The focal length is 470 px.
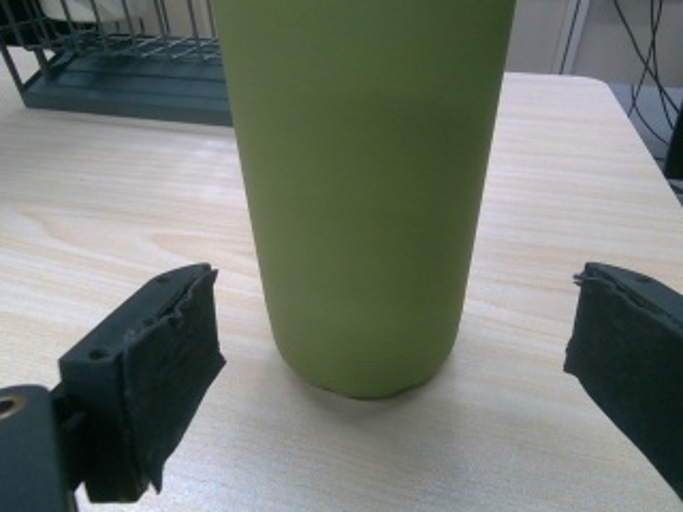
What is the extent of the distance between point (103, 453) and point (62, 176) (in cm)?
28.8

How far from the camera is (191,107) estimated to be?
1.199 feet

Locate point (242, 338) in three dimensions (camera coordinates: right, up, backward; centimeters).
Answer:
(-3.9, -3.2, -18.4)

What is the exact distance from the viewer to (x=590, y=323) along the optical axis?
0.089 meters

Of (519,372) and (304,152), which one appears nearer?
(304,152)

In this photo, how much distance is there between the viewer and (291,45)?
93mm

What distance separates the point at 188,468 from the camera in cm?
14.1

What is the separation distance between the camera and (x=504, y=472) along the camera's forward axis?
13.8 centimetres

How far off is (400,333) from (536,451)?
0.188ft

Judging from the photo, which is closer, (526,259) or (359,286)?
(359,286)

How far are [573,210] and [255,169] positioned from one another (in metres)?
0.204

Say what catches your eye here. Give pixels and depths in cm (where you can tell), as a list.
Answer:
- bottle (363, 182): 10.7 cm
- wire rack (114, 82)

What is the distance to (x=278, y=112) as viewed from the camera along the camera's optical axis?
0.103m

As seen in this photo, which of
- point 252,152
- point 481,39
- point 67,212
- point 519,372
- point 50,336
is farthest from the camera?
point 67,212

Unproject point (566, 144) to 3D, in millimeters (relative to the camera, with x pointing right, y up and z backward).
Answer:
(161, 80, -327)

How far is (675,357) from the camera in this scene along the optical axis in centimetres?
6.9

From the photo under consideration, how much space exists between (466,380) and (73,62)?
0.447 meters

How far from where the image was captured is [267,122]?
10.6cm
